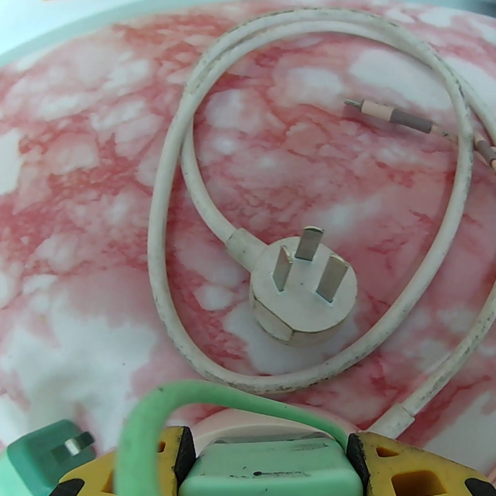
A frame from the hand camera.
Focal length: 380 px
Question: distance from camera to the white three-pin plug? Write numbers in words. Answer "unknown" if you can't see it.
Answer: Twelve centimetres.

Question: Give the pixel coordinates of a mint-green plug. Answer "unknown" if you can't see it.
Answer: <267, 479>

